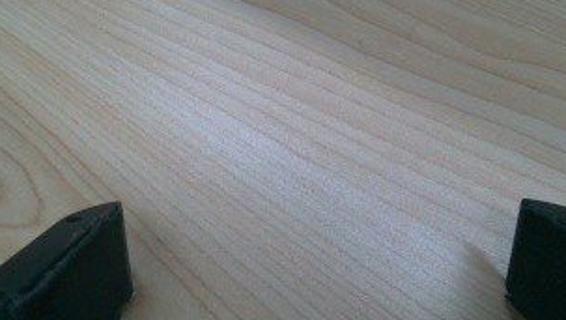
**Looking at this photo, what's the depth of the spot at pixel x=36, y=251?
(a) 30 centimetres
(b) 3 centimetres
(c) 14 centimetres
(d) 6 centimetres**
d

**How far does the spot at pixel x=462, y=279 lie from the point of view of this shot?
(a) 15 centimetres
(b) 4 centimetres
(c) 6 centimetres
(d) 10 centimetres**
d

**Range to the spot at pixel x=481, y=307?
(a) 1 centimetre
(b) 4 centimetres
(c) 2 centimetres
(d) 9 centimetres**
d

